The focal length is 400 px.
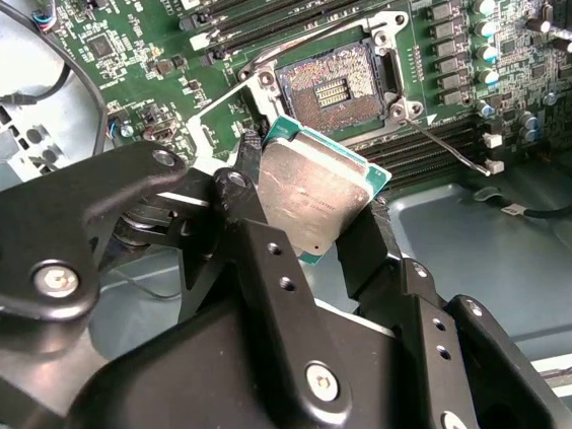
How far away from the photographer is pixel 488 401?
94mm

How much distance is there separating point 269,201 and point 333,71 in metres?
0.128

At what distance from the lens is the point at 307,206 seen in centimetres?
14.6

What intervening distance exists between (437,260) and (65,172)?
0.214 meters

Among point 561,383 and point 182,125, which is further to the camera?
point 182,125

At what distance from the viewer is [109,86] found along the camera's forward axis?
0.245 meters

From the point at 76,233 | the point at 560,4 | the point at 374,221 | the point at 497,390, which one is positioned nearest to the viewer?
the point at 76,233

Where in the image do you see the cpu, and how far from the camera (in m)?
(312,195), 0.144 m

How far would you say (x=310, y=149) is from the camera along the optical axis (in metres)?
0.140

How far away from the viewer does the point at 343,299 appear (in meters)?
0.237

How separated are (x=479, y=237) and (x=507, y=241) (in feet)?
0.052

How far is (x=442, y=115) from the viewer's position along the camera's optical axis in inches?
10.15

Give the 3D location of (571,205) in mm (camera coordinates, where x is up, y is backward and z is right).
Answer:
(5, -233, 166)

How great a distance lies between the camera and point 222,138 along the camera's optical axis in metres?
0.266

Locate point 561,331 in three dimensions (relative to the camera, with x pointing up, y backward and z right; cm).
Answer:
(-5.3, -18.4, 12.6)

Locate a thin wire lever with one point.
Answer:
(446,146)

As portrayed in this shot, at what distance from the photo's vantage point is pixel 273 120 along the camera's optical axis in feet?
0.809

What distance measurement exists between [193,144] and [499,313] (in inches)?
8.12

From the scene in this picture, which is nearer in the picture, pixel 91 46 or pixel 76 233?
pixel 76 233
